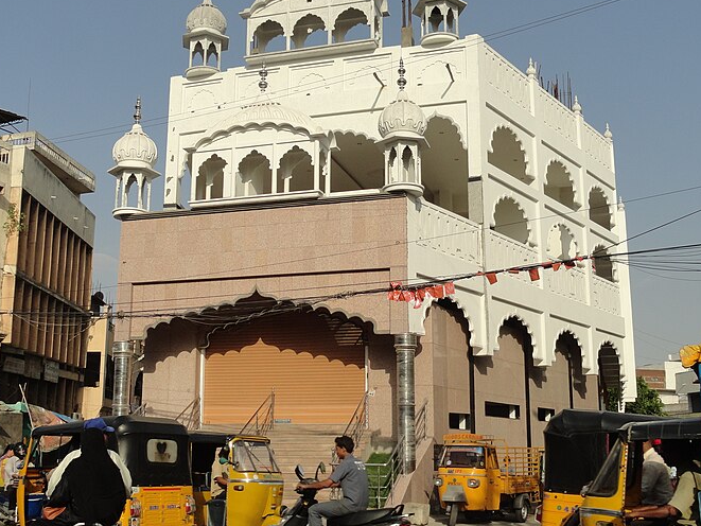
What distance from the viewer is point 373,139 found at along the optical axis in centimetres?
2419

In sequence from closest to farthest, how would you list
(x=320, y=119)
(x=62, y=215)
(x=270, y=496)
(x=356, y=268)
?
(x=270, y=496) < (x=356, y=268) < (x=320, y=119) < (x=62, y=215)

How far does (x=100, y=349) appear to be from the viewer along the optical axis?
46.9 metres

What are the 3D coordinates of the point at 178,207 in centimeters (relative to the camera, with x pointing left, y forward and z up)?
(496, 2502, 161)

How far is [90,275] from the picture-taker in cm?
3881

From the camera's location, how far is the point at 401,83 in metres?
22.0

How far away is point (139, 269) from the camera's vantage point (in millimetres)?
22620

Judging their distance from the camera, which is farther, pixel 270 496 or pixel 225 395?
pixel 225 395

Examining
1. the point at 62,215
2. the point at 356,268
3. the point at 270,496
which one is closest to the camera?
the point at 270,496

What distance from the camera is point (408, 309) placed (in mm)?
20108

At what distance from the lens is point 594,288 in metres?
28.1

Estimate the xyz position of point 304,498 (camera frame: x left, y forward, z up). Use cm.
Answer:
(53, 1007, -273)

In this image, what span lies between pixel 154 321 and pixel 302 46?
9686 mm

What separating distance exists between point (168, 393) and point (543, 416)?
11223mm

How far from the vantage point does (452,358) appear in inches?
864

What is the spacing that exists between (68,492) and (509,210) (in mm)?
20762

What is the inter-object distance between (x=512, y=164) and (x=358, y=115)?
575 cm

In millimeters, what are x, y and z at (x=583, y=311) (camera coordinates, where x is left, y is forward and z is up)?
(-7219, 27229, -1495)

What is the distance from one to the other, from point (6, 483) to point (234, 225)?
27.1 ft

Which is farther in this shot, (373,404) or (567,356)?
(567,356)

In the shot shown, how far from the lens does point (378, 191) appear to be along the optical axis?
2107cm

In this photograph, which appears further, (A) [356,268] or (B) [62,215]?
(B) [62,215]

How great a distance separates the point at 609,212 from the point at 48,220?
2108 centimetres
